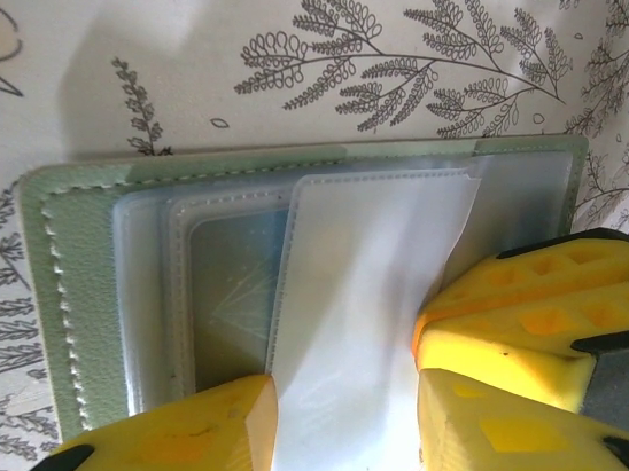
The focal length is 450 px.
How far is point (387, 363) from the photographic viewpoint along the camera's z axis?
0.128 metres

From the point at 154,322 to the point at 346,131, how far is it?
0.054 metres

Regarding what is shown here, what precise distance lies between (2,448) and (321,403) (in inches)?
2.70

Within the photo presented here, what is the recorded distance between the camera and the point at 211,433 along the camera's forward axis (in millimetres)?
70

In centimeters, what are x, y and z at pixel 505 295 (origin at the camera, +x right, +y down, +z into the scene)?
(5.0, 1.6, 11.5)

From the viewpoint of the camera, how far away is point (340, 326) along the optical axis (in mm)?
111

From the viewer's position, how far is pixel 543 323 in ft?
0.322

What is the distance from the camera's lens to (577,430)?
0.209 ft

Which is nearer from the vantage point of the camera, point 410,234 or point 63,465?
point 63,465

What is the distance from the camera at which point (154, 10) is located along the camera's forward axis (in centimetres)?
6.8

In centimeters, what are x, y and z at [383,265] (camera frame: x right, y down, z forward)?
(1.8, 0.8, 11.3)

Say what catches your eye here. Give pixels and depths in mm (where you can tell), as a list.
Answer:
- pale sage-green folding card holder [79,298]: 77 mm
- clear plastic sleeve [369,264]

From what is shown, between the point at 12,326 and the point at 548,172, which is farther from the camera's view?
the point at 548,172

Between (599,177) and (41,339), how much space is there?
18.8 centimetres

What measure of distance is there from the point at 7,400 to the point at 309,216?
62 mm

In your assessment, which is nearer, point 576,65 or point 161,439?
point 161,439

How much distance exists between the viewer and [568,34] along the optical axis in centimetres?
12.7

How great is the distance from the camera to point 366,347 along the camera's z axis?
0.120 meters
